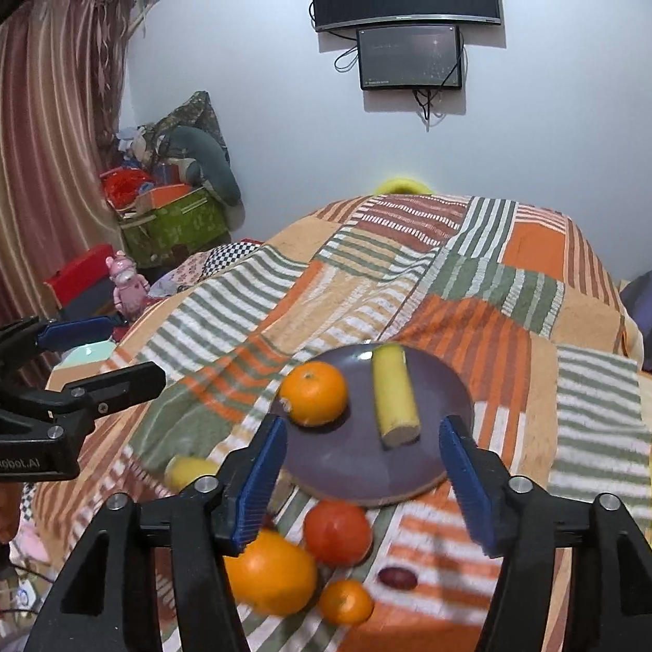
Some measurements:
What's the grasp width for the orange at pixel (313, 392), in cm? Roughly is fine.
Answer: That'd be about 6 centimetres.
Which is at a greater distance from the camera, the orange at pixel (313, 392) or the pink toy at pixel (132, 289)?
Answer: That's the pink toy.
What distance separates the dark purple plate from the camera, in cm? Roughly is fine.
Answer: 27 centimetres or so.
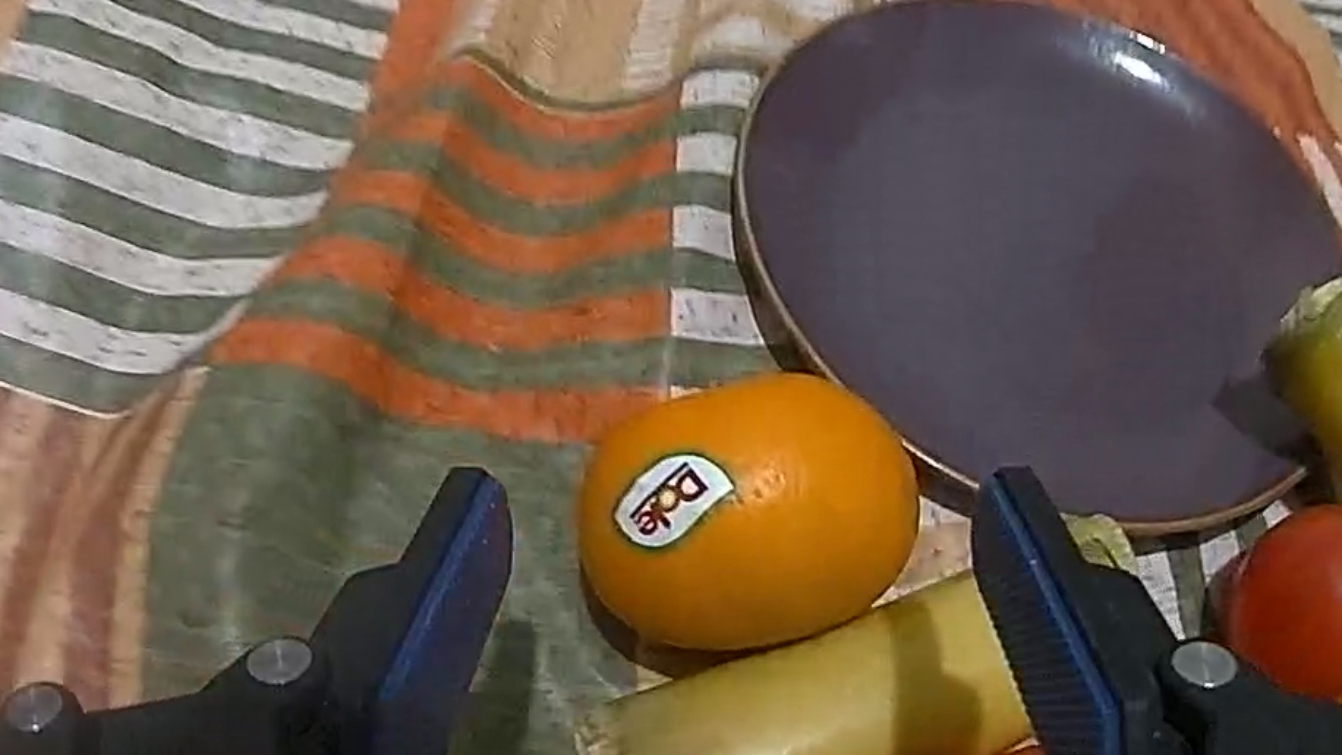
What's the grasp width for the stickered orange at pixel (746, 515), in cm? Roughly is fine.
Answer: That'd be about 6 centimetres.
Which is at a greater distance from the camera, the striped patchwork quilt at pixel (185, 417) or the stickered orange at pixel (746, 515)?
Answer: That's the striped patchwork quilt.
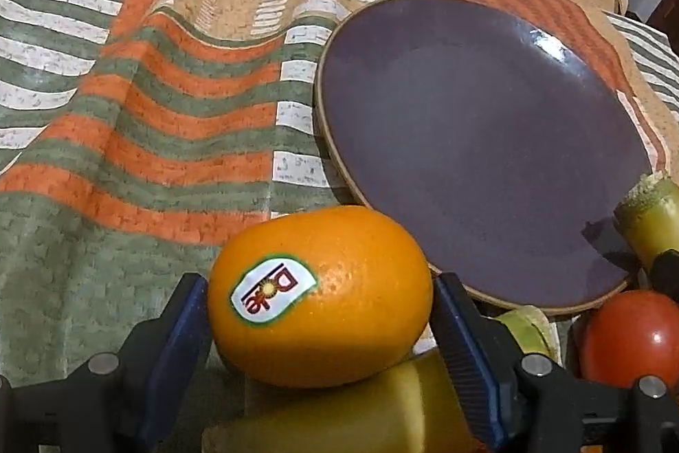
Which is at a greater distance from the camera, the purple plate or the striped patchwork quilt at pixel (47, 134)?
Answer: That's the purple plate.
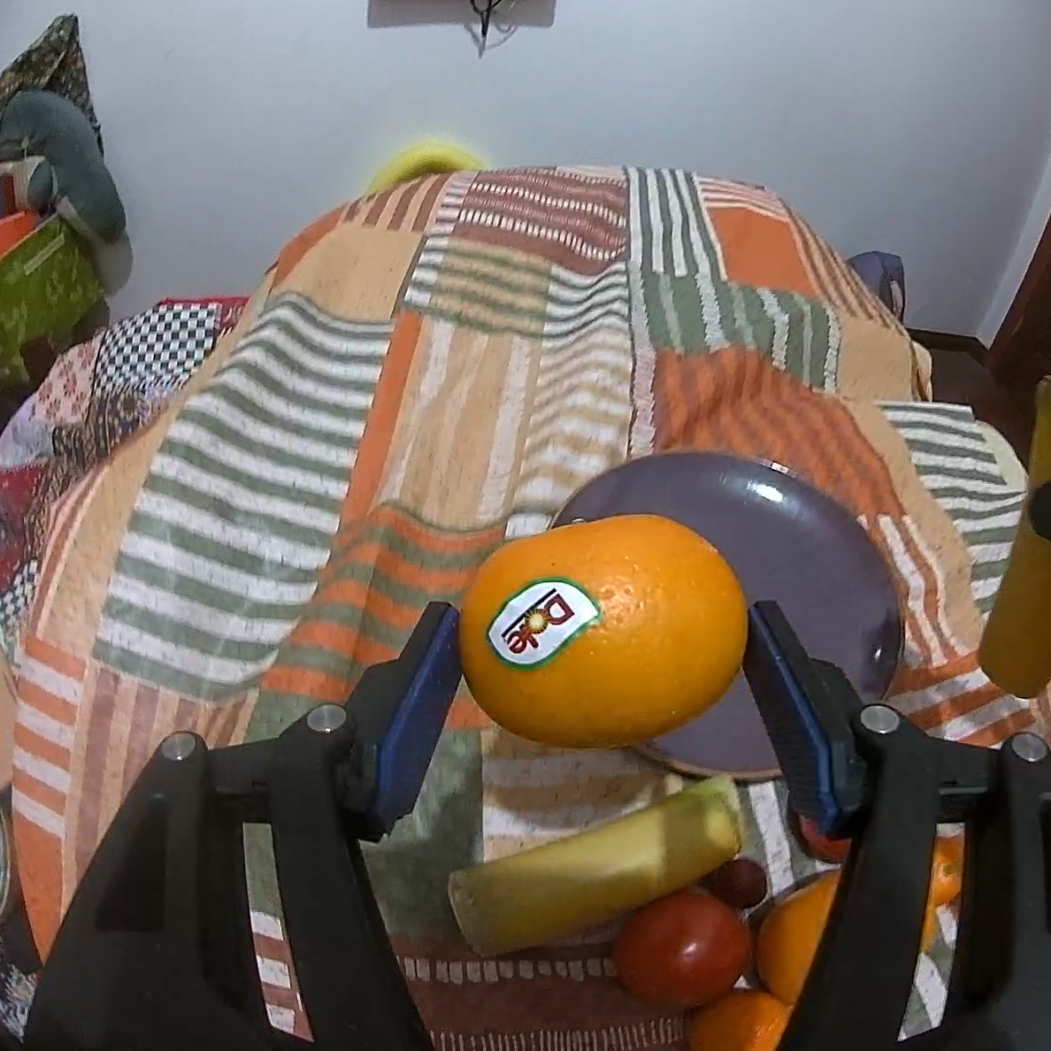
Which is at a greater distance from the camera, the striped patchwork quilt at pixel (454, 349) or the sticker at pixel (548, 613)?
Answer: That's the striped patchwork quilt.
